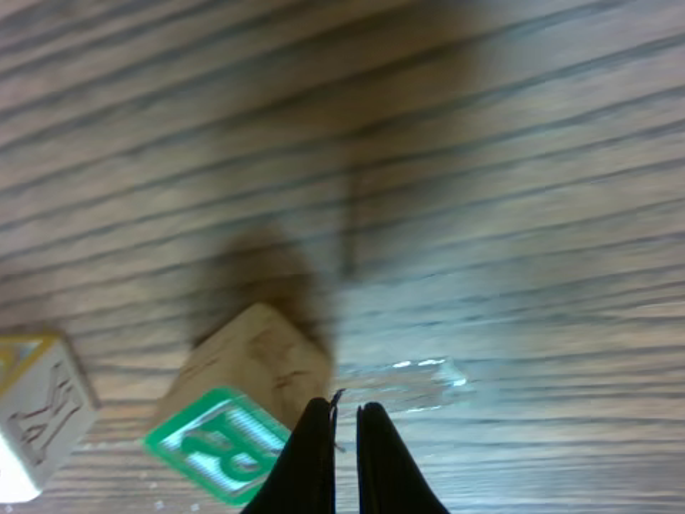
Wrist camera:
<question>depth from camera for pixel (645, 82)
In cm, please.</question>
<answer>8.7</answer>
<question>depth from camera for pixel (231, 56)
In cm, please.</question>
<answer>9.3</answer>
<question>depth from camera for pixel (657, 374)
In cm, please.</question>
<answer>11.9</answer>
